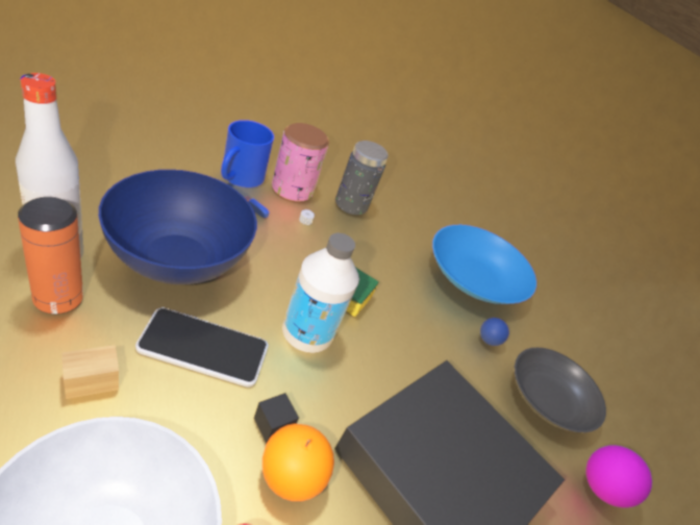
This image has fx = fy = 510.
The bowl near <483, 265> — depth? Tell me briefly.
It's 34.6 inches away.
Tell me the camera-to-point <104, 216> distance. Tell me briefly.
About 24.4 inches from the camera.
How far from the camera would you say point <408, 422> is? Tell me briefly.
Its depth is about 21.7 inches.
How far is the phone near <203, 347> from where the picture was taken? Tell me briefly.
Somewhere near 23.1 inches.
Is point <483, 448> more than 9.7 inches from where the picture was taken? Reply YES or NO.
YES
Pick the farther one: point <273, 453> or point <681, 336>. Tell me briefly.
That's point <681, 336>.
